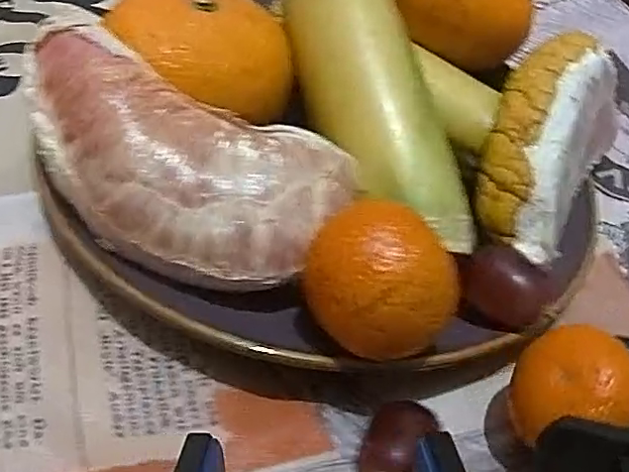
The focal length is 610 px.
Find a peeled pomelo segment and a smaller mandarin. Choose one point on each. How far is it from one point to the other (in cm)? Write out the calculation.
Peeled pomelo segment: pixel (188, 193), depth ≈ 14.5 cm
Smaller mandarin: pixel (381, 278), depth ≈ 12.9 cm
Offset in the image plane ≈ 5.0 cm
Depth offset = 14.5 - 12.9 = 1.6 cm
Total distance = √(offset in the image plane² + depth offset²) = √(5.0² + 1.6²) = 5.2 cm
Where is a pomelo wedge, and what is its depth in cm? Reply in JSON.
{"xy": [540, 154], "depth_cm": 16.2}
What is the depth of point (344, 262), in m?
0.130
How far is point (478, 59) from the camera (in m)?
0.217
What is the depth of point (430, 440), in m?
0.115
